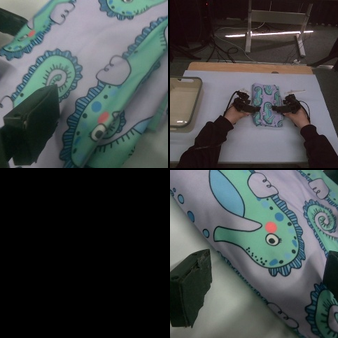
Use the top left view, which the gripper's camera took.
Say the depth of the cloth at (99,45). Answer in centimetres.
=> 11.0 centimetres
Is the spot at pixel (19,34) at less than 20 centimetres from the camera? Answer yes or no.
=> yes
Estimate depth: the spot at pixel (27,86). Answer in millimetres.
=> 122 millimetres
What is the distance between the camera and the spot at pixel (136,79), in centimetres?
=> 8.6 centimetres
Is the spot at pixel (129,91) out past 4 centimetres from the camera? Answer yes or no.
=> yes
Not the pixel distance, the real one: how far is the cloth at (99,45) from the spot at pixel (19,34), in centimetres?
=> 8.4 centimetres
